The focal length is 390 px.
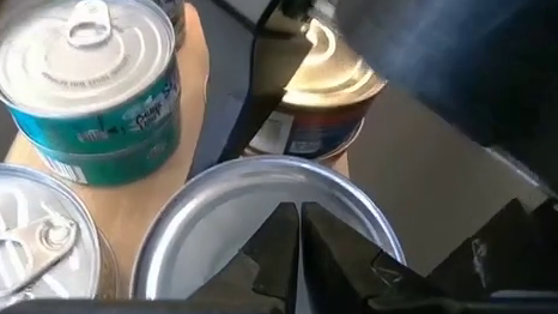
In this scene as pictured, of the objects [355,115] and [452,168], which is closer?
[355,115]

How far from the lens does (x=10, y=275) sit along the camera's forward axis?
121mm

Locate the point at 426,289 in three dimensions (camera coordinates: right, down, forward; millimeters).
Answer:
(23, 21, 63)

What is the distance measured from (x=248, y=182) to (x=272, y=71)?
36 mm

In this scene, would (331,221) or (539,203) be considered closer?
(331,221)

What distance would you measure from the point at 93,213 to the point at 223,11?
14.3cm

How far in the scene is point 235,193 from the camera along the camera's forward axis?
0.119m

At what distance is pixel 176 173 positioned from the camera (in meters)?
0.219

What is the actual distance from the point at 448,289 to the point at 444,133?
0.233 meters

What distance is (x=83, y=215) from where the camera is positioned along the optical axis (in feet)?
0.443

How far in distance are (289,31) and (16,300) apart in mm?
119

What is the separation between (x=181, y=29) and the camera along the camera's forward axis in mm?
267

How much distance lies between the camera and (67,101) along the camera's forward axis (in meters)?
0.162

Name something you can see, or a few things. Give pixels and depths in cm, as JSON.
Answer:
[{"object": "gold-topped tin", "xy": [327, 86], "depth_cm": 15.5}]

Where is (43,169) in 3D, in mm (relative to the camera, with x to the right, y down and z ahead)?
(-130, 7, 208)

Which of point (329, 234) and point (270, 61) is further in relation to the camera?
point (270, 61)

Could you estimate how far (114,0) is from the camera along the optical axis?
19.8cm

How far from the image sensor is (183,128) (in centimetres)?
23.6
